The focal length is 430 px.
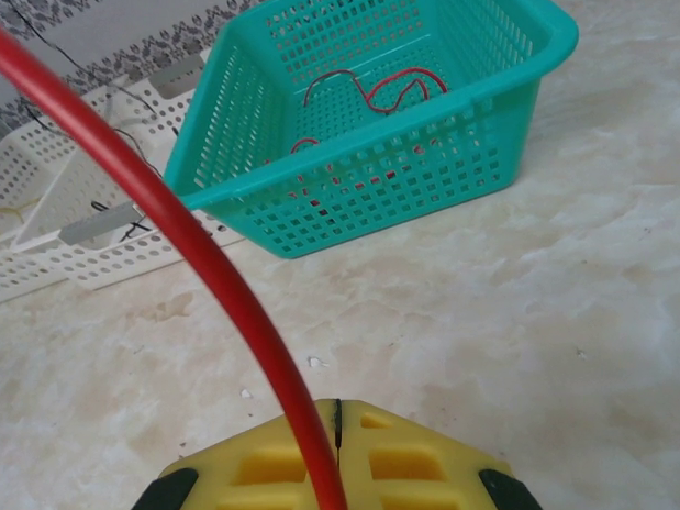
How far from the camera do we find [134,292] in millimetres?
410

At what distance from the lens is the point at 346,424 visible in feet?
0.254

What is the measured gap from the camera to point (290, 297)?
1.066 feet

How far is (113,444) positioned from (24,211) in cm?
52.6

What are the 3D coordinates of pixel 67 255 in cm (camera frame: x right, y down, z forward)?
(-24.8, 0.1, 38.9)

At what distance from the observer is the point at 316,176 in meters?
0.261

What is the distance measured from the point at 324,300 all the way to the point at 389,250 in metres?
0.060

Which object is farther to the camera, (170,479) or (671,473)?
(671,473)

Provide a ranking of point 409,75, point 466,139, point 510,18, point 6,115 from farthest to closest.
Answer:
point 6,115 > point 409,75 > point 510,18 > point 466,139

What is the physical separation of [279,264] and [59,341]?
9.41 inches

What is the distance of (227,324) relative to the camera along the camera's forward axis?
33.2cm

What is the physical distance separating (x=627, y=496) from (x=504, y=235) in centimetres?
15.6

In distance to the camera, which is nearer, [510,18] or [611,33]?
[510,18]

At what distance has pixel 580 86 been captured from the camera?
0.349 meters

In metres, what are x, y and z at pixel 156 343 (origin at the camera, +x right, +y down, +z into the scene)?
(-0.150, 0.073, 0.351)

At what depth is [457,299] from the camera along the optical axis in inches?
10.52

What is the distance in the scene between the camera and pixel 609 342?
21.7 centimetres

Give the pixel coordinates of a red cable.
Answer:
[207, 255]
